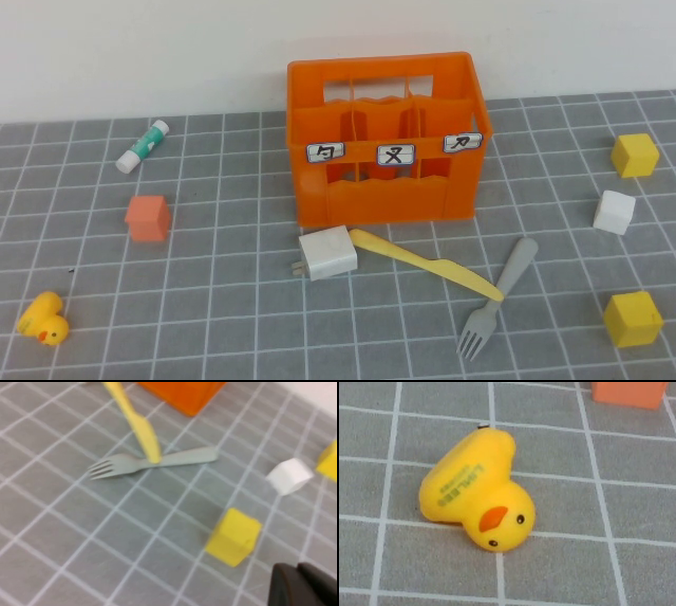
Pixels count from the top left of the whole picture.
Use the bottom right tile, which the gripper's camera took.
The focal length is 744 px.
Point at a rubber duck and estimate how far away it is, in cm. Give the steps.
Pixel: (477, 496)
Endpoints: (439, 461), (535, 511)
Size in the image = √((535 − 439)² + (511 − 461)²) = 108 px
Real size ≈ 4.5 cm
Distance from the camera = focal length × real size ÷ size in the image = 744 × 4.5 ÷ 108 = 31.0 cm
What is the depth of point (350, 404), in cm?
37.4
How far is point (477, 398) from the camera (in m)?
0.40
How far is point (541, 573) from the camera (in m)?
0.31
